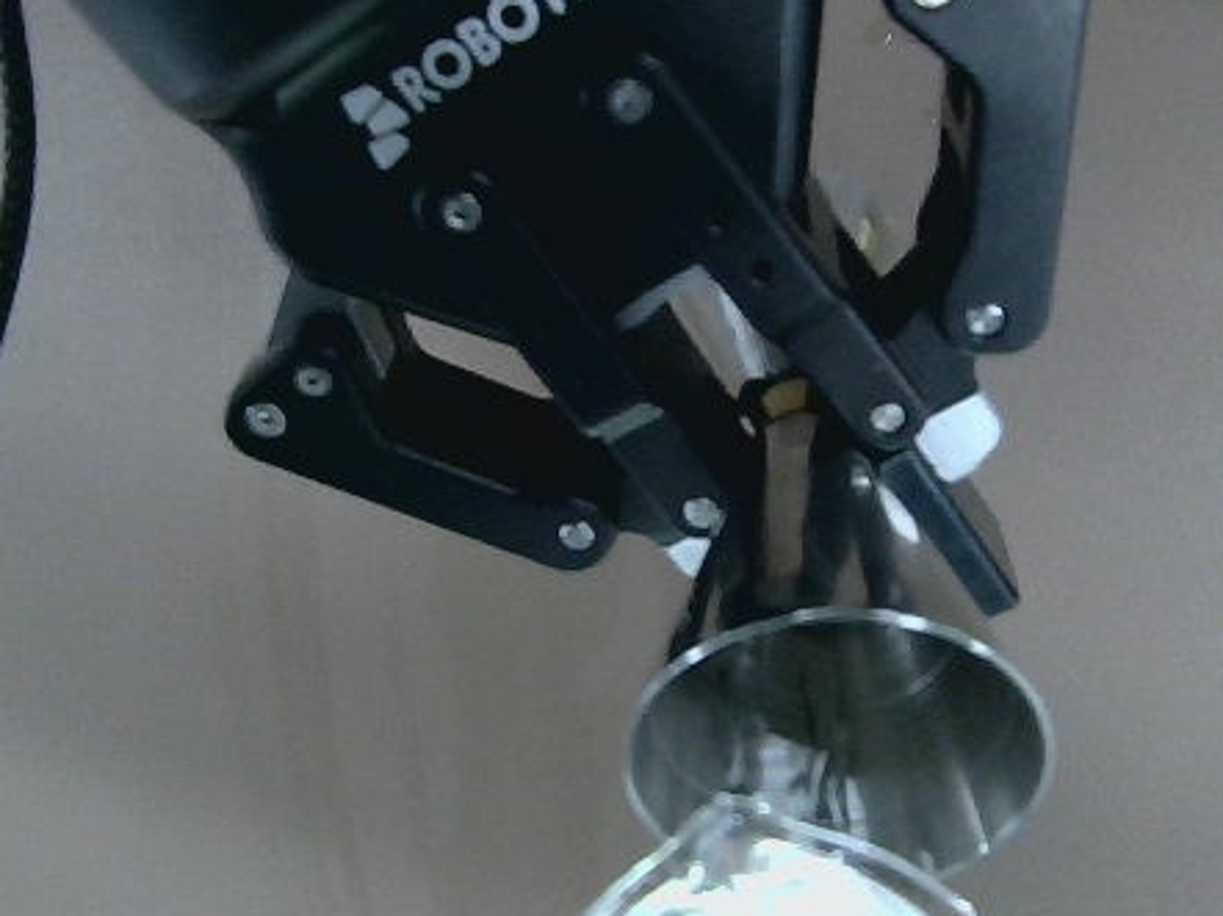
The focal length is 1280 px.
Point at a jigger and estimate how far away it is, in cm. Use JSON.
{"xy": [845, 720], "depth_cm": 16.7}
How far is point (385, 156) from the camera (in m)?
0.161
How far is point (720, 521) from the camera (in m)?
0.189
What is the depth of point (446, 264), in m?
0.169
